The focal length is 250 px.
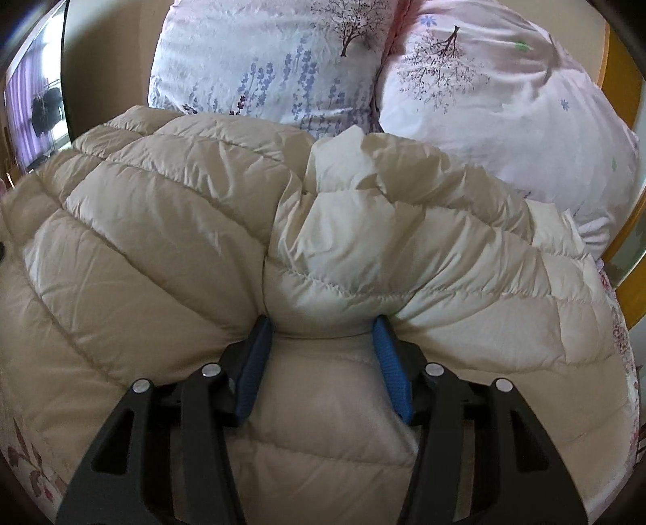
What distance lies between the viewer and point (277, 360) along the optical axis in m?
0.104

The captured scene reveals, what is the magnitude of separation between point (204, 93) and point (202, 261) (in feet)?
1.017

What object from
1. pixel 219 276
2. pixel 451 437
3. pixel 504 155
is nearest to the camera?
pixel 451 437

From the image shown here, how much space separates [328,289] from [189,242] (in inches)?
2.54

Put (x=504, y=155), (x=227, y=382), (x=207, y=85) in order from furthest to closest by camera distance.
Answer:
(x=207, y=85), (x=504, y=155), (x=227, y=382)

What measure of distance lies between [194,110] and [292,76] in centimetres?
15.7

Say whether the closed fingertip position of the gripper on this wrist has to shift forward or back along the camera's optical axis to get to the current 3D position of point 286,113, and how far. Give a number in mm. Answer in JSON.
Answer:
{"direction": "forward", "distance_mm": 137}

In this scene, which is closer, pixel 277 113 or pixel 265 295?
pixel 265 295

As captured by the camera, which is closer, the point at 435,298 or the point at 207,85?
the point at 435,298

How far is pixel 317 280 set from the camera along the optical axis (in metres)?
0.108

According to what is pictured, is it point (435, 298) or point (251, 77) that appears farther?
point (251, 77)

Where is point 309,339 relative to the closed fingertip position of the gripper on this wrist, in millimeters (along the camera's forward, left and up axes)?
(-11, 7, -1)

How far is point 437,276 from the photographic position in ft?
0.349

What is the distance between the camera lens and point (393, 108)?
248 millimetres

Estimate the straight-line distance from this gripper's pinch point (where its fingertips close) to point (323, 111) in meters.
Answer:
0.259

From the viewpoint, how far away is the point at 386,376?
3.50 inches

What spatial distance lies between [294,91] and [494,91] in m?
0.248

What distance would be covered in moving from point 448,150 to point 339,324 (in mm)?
247

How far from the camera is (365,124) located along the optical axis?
279mm

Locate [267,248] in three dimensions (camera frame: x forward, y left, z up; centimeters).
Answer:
(11.5, 2.5, 0.7)

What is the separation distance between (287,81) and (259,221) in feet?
0.791

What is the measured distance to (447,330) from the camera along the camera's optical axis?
10.4cm

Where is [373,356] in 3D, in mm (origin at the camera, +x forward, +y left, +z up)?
(107, -24, -43)

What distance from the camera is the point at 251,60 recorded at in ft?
0.744

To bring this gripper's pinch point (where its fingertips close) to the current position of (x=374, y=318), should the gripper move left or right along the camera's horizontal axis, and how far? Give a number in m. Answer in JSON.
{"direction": "right", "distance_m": 0.024}

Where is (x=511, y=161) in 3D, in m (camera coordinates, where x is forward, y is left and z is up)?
(0.213, -0.228, 0.123)

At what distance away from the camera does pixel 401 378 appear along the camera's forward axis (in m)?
0.074
